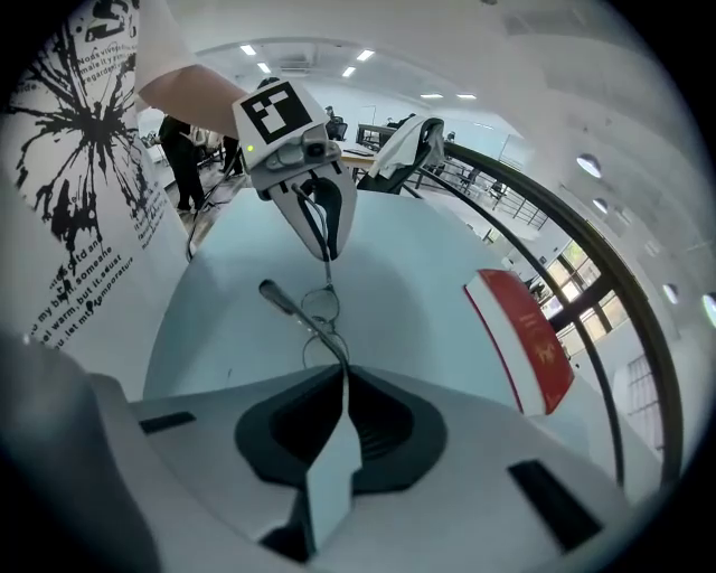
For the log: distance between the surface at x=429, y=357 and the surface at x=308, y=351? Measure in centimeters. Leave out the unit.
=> 16
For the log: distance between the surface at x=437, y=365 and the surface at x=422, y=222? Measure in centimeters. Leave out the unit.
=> 42
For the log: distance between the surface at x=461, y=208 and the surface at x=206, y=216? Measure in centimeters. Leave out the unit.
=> 476
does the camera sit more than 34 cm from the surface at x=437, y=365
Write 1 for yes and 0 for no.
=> 0
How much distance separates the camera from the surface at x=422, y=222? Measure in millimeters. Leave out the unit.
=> 480
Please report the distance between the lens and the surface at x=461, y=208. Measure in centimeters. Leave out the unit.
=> 322
